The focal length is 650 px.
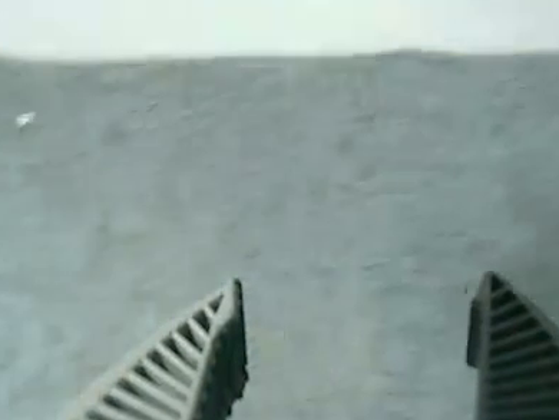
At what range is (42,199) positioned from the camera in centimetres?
37.2

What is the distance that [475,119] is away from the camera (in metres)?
0.34

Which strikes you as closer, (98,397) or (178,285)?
(98,397)

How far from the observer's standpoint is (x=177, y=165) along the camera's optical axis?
1.195 ft

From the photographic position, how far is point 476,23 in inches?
14.70

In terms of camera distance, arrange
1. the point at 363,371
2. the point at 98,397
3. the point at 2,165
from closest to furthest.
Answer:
the point at 98,397 → the point at 363,371 → the point at 2,165

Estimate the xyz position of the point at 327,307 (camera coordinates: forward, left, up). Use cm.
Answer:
(31.7, -2.4, -4.8)

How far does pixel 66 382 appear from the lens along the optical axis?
328 millimetres

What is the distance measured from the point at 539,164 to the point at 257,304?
160mm

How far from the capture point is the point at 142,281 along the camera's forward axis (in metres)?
0.34

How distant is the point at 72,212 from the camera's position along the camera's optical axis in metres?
0.36

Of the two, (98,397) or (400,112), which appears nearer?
(98,397)

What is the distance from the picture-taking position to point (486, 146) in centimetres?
33.6

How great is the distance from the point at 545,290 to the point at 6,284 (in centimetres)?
27.7

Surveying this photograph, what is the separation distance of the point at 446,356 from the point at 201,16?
248 millimetres

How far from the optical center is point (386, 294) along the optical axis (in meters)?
0.32

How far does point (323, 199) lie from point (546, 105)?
12.9 cm

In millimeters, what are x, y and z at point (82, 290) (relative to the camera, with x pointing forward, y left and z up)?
(346, 104, -42)

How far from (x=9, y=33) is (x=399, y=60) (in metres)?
0.26

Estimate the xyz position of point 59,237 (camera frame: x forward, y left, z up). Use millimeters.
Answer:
(360, 120, -15)

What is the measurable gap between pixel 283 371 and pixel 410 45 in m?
0.21

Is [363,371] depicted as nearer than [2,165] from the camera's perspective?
Yes

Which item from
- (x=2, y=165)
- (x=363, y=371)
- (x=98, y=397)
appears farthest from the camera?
(x=2, y=165)
